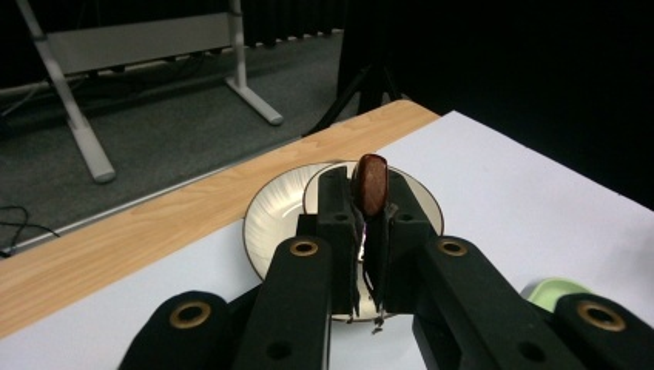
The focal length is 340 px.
Camera distance of the spot at column 283, row 133? -> 1.55 m.
between the spot at column 329, row 193 and the spot at column 39, row 47 which is further from camera -> The spot at column 39, row 47.
Farther one, the spot at column 451, row 124 or the spot at column 173, row 178? -> The spot at column 173, row 178.
